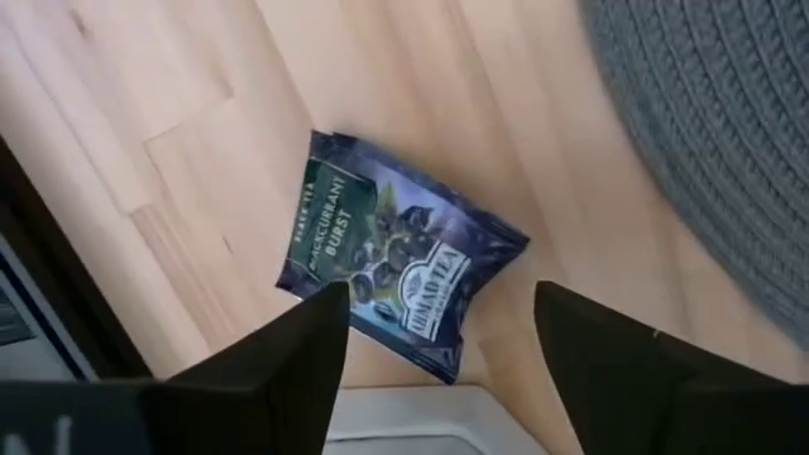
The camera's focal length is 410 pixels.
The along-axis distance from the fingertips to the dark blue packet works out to 2.0 cm.
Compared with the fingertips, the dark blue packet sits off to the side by 1.4 cm left.
